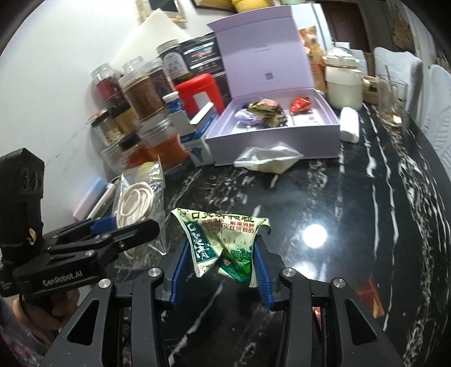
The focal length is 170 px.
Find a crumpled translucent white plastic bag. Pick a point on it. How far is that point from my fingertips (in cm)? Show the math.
Where the fingertips would meet: at (223, 240), depth ≈ 12.9 cm
Crumpled translucent white plastic bag: at (268, 161), depth ≈ 21.5 cm
Forward = object depth - fingertip depth = 21.5 - 12.9 = 8.6 cm
Right of the fingertips ≈ 5.8 cm
Down from the fingertips ≈ -7.7 cm
Distance = √(forward² + right² + down²) = √(8.6² + 5.8² + (-7.7)²) = 12.9 cm
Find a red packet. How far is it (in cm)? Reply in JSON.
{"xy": [301, 104], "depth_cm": 32.8}
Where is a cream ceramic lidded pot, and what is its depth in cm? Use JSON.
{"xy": [342, 82], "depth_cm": 25.8}
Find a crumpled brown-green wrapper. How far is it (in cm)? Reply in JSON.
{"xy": [266, 109], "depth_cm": 30.2}
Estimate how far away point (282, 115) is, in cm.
31.0
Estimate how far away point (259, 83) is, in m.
0.375
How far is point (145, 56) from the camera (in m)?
0.381
